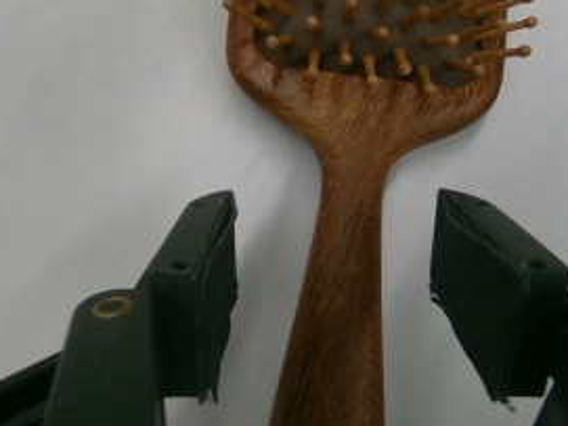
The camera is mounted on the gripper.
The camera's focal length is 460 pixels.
Along the camera's viewing axis, the handle located at (x=344, y=294) is 12 centimetres out.
The depth at the spot at (x=246, y=288) is 13 centimetres.
Seen from the camera, the spot at (x=508, y=278) lies at a depth of 7 centimetres.
Of the spot at (x=30, y=408) and the spot at (x=357, y=110), the one farther from the camera is the spot at (x=357, y=110).
The distance separating the handle located at (x=344, y=294) and the spot at (x=508, y=278) is roughly 5 centimetres.
The depth of the spot at (x=59, y=101) is 14 centimetres.
The camera sees the spot at (x=195, y=196) at a depth of 14 centimetres.
